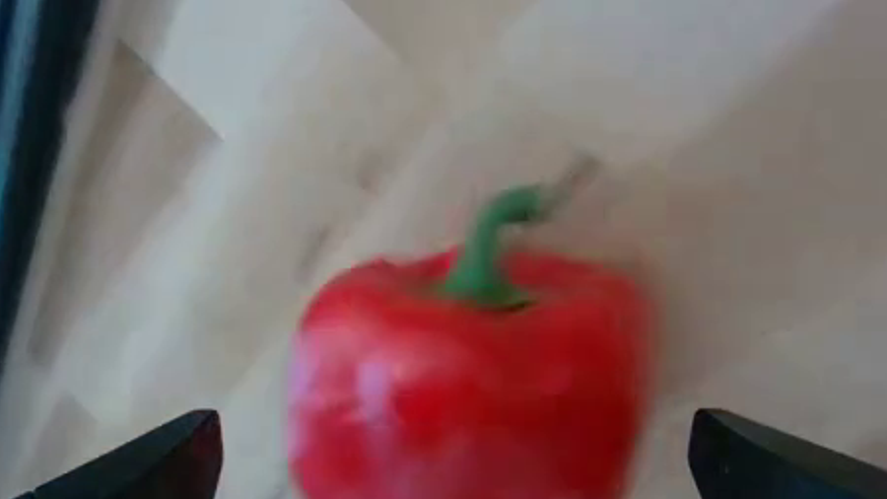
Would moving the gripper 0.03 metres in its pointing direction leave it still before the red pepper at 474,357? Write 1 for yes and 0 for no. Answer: 0
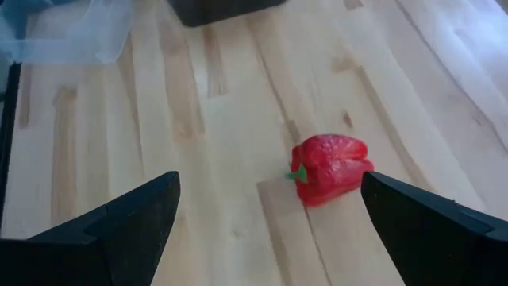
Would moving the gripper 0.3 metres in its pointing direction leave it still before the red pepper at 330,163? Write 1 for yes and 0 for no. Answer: 0
